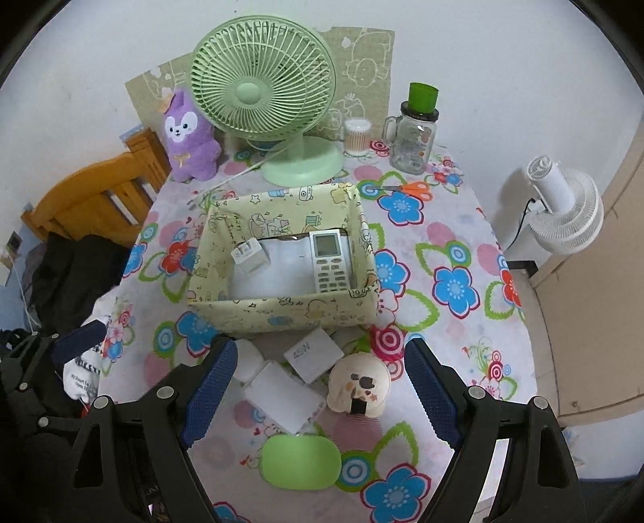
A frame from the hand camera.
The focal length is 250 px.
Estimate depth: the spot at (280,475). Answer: 21.4 cm
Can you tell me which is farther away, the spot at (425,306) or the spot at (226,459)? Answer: the spot at (425,306)
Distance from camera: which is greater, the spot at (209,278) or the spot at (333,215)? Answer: the spot at (333,215)
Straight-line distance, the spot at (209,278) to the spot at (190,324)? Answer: 10.5 cm
